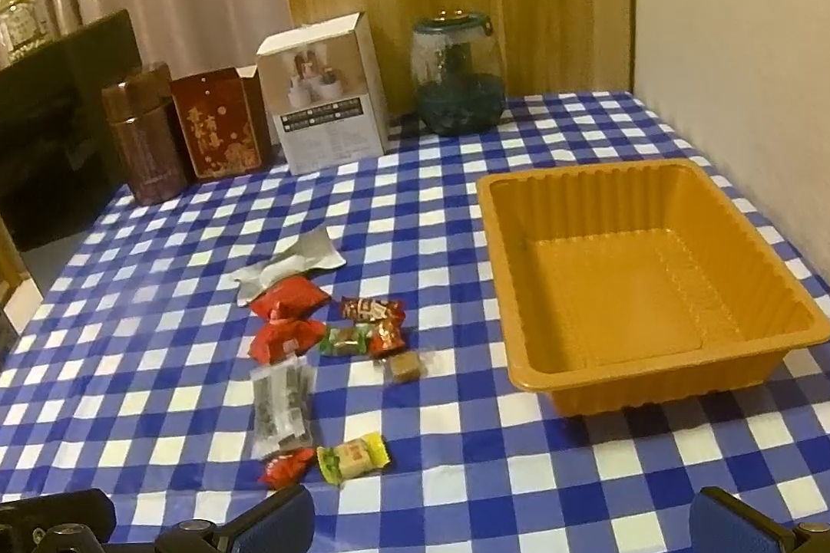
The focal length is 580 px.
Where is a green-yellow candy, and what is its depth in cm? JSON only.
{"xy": [352, 458], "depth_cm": 35.9}
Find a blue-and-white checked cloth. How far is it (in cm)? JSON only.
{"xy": [581, 498], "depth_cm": 33.6}
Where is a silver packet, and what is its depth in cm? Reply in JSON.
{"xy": [291, 264], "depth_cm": 52.5}
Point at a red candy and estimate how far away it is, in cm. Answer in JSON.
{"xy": [287, 468], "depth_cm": 35.7}
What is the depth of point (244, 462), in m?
0.38
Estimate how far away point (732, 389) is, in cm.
38.6
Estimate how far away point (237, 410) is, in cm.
41.5
